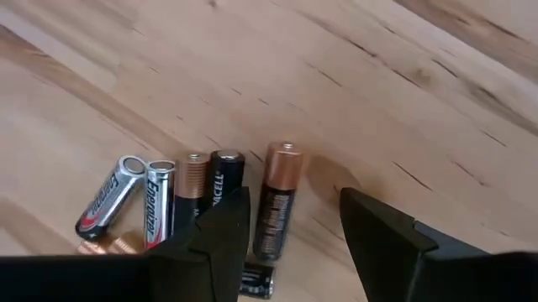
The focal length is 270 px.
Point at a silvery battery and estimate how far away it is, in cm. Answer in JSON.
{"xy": [123, 180], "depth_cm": 12.3}
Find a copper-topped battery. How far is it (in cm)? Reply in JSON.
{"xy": [284, 153], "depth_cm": 10.1}
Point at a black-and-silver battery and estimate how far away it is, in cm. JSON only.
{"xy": [256, 288], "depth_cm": 12.0}
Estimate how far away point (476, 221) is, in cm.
10.0
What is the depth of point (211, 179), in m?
0.114
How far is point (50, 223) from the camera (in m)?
0.155
